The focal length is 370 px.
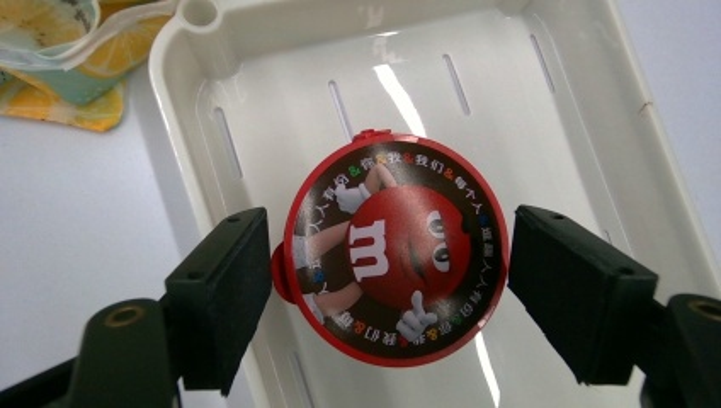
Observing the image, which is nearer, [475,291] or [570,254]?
[570,254]

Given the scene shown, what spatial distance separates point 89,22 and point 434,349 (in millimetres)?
166

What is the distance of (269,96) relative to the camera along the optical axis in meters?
0.177

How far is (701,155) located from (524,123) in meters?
0.122

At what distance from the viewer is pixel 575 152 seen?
0.669 feet

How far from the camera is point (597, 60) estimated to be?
0.188 m

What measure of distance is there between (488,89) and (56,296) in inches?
8.86

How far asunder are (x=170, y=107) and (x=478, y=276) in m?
0.119

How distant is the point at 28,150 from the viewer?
0.157m

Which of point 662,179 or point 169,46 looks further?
point 662,179

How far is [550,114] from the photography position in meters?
0.205

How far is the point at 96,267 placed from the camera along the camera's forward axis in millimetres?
156

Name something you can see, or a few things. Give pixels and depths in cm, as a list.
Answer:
- can (395, 255): 9.2 cm

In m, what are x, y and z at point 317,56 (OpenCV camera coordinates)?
(-0.021, -0.073, 0.184)

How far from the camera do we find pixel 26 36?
0.140 m

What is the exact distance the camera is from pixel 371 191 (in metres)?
0.083

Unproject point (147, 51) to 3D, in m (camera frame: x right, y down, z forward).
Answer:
(-0.093, -0.067, 0.161)

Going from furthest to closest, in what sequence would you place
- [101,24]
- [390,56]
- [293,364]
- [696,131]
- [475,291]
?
[696,131]
[390,56]
[293,364]
[101,24]
[475,291]
